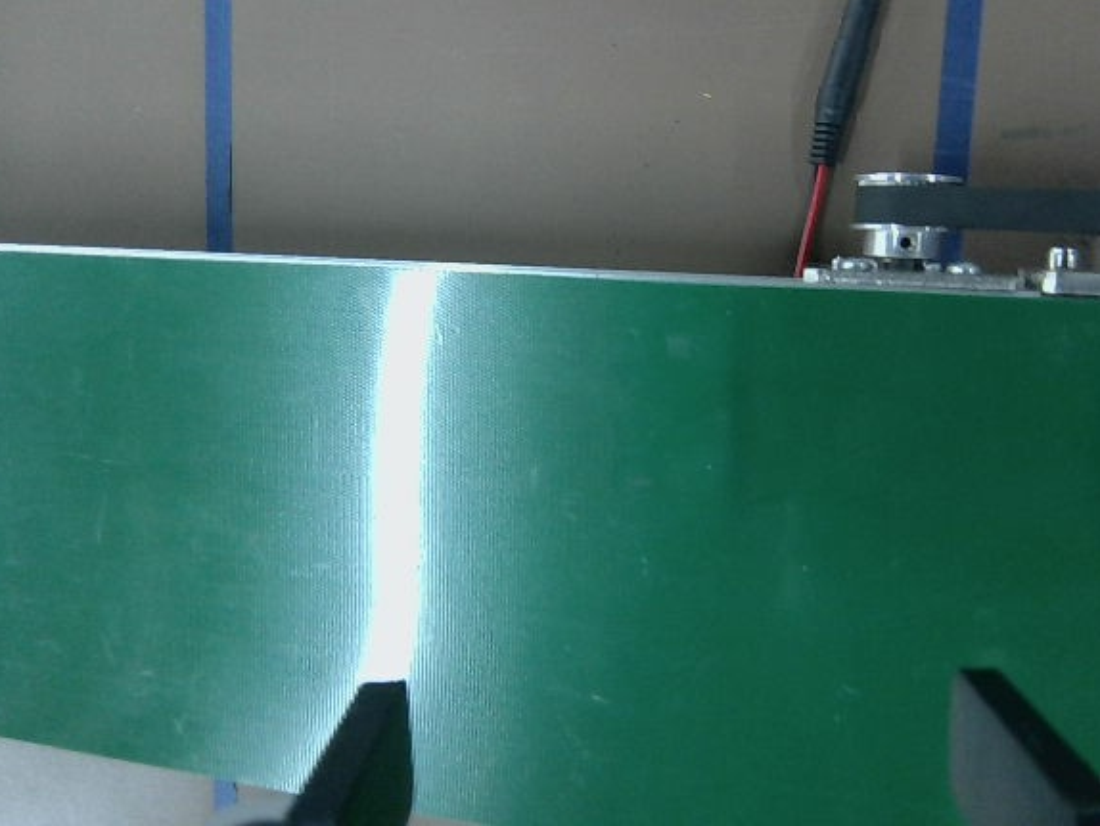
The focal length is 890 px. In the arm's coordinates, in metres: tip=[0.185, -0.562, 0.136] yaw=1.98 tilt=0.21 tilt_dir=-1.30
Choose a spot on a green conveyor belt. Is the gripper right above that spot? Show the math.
Green conveyor belt: pixel (721, 520)
Going straight down, the gripper lands at: (711, 579)
Gap right in the image ~ 0.002 m
Gap up in the image ~ 0.015 m
Image right, in the arm's axes = (cos(yaw), sin(yaw)) = (cos(1.98), sin(1.98)) = (-0.398, 0.917)
Image up, in the arm's axes = (-sin(yaw), cos(yaw)) = (-0.917, -0.398)
Move = gap right * image right + gap up * image up = 0.002 * (-0.398, 0.917) + 0.015 * (-0.917, -0.398) = (-0.015, -0.004) m
New position = tip + move = (0.185, -0.562) + (-0.015, -0.004) = (0.170, -0.566) m
Length of the move = sqrt((-0.015)**2 + (-0.004)**2) = 0.016 m
Lined up (within 0.02 m)? 0.016 < 0.02, so yes
